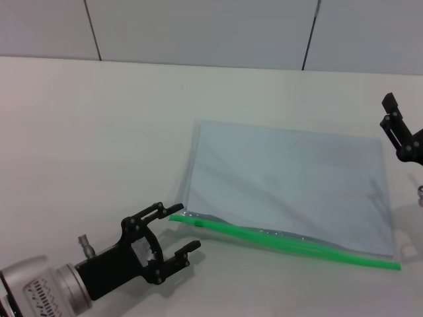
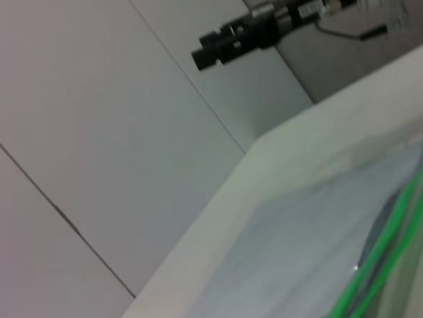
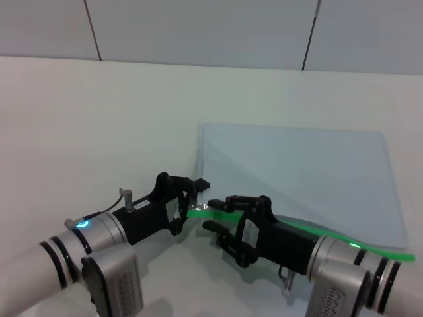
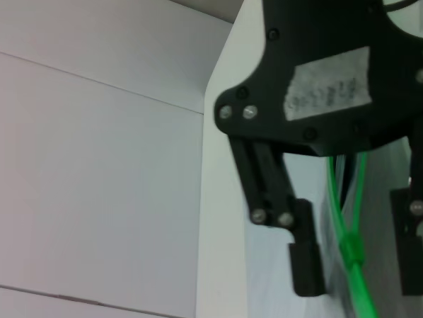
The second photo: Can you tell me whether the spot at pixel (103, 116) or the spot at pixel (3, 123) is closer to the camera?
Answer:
The spot at pixel (3, 123).
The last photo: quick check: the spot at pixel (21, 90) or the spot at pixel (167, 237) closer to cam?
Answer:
The spot at pixel (167, 237).
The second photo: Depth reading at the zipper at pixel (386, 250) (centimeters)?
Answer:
31.1 cm.
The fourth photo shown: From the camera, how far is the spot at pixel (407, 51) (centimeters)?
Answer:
14.2 cm.
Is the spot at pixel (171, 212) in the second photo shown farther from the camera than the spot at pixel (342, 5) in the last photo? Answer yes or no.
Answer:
Yes.
